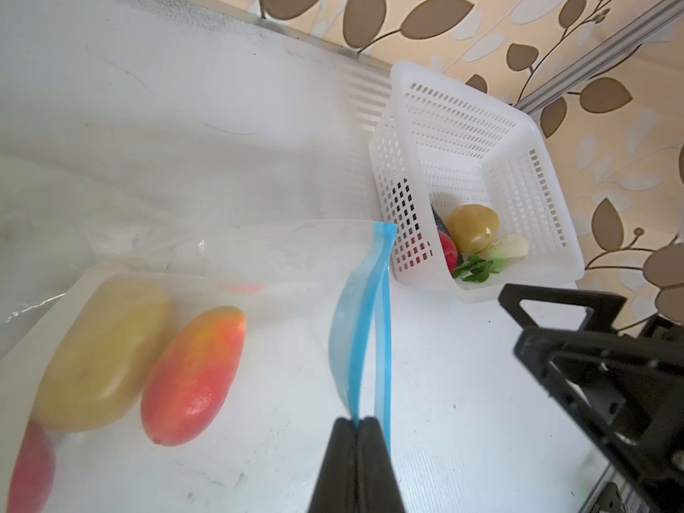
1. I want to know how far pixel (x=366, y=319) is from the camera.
It's 4in away.
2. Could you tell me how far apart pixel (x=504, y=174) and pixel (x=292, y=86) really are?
About 15in.
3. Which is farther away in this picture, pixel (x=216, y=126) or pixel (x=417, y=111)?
I'd go with pixel (x=417, y=111).
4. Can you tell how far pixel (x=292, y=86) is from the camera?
Depth: 16in.
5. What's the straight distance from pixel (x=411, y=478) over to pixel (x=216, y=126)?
That's roughly 16in.
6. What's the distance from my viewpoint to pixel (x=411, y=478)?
Approximately 13in.
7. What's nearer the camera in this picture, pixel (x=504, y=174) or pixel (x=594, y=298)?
Closer: pixel (x=594, y=298)
